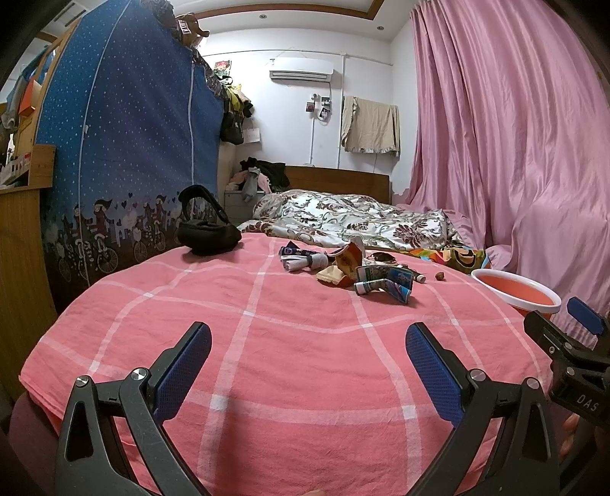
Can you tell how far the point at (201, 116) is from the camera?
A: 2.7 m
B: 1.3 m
B

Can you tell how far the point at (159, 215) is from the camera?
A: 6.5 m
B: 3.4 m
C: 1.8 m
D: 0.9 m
D

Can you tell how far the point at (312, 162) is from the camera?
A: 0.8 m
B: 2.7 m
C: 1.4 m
B

